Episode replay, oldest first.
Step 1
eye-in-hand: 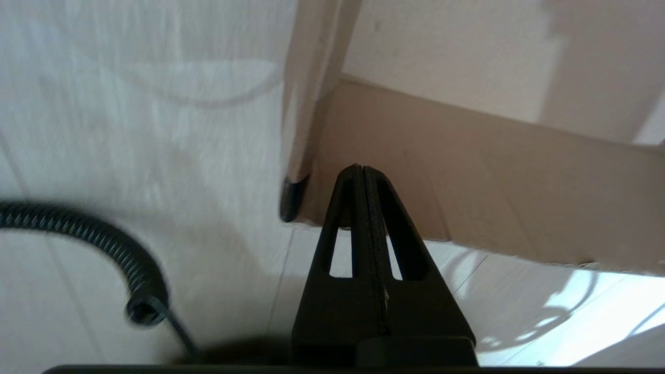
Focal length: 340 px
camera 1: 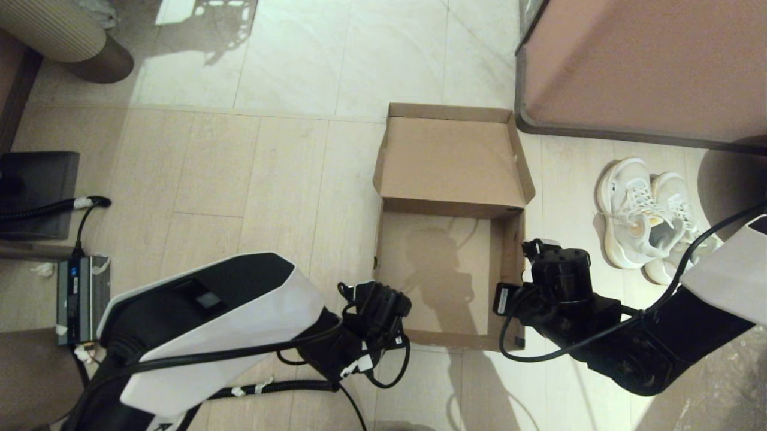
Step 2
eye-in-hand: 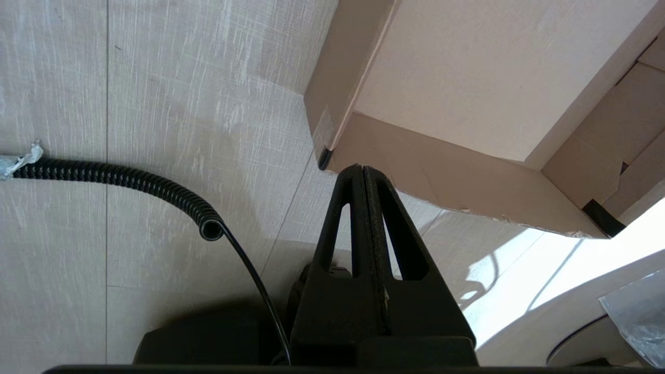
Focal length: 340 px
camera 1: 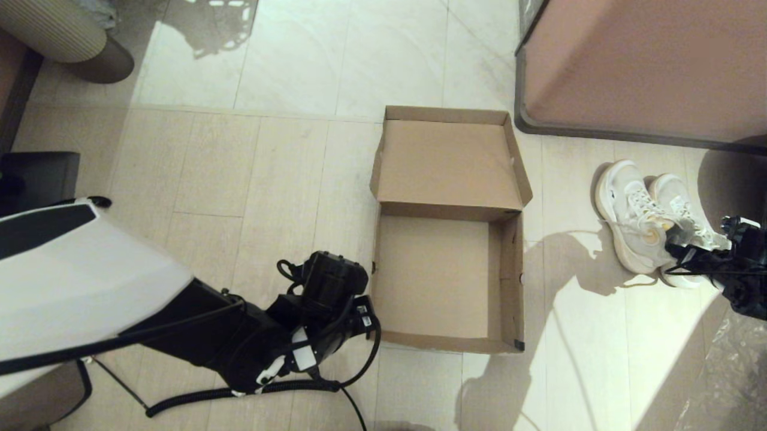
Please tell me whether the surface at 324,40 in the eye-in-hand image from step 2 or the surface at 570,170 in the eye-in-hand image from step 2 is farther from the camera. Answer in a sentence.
Between the surface at 324,40 in the eye-in-hand image from step 2 and the surface at 570,170 in the eye-in-hand image from step 2, the greater distance from the camera belongs to the surface at 570,170 in the eye-in-hand image from step 2.
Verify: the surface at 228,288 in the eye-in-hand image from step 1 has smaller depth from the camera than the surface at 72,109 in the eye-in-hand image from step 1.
No.
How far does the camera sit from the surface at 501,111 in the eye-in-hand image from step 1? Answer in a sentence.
The surface at 501,111 in the eye-in-hand image from step 1 appears at a camera distance of 22.9cm.
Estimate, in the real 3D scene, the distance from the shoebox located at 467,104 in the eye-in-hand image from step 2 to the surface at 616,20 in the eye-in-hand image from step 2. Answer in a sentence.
The shoebox located at 467,104 in the eye-in-hand image from step 2 and the surface at 616,20 in the eye-in-hand image from step 2 sit about 15.0cm from each other.
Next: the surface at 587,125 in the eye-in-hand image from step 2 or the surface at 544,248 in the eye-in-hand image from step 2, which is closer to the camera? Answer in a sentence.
Weighing the surface at 587,125 in the eye-in-hand image from step 2 against the surface at 544,248 in the eye-in-hand image from step 2 for camera distance, the nearer is the surface at 587,125 in the eye-in-hand image from step 2.
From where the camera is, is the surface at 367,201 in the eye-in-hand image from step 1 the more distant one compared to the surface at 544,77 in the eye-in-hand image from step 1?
No.
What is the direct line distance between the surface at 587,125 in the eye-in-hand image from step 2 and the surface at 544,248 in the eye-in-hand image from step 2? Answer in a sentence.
The distance of the surface at 587,125 in the eye-in-hand image from step 2 from the surface at 544,248 in the eye-in-hand image from step 2 is about 23.5cm.
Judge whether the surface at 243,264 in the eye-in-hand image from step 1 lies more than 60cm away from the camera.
No.
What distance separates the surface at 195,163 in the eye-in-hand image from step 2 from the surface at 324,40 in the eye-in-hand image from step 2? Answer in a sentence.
A string stretched from the surface at 195,163 in the eye-in-hand image from step 2 to the surface at 324,40 in the eye-in-hand image from step 2 would measure 18.7cm.
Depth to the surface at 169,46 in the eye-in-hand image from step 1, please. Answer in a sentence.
Looking through the camera, the surface at 169,46 in the eye-in-hand image from step 1 is about 18.3cm away.
